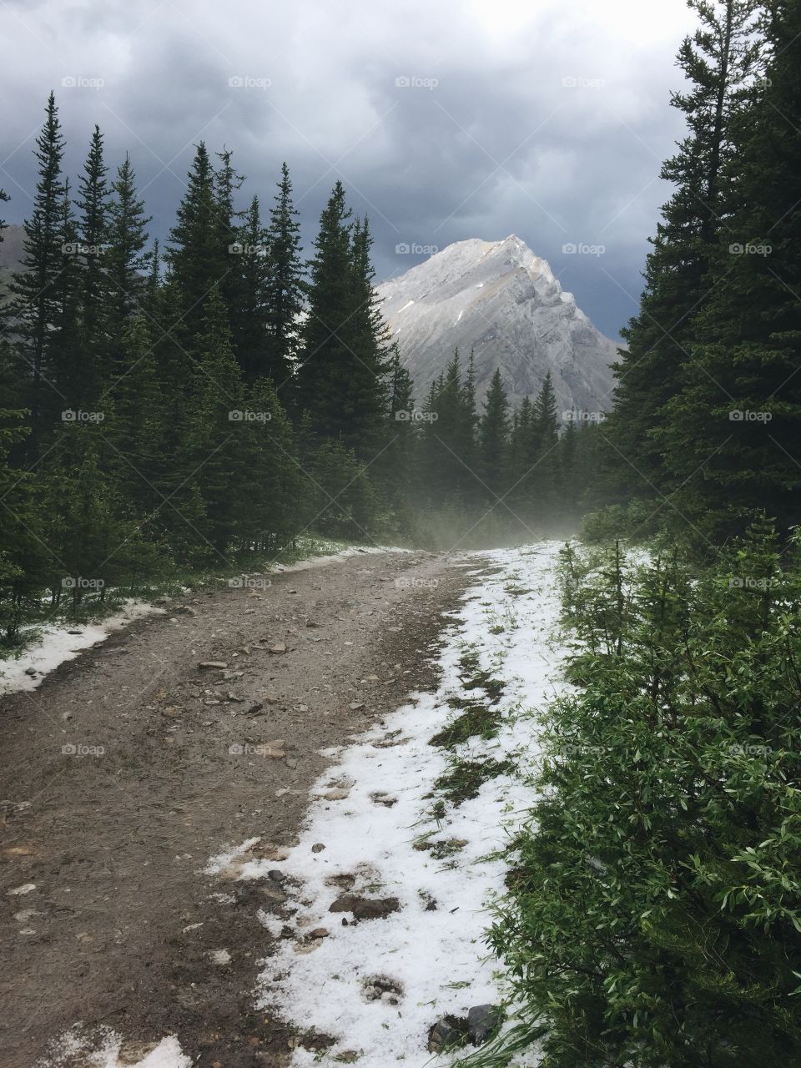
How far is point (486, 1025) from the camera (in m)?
3.18
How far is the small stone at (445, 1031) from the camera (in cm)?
325.6
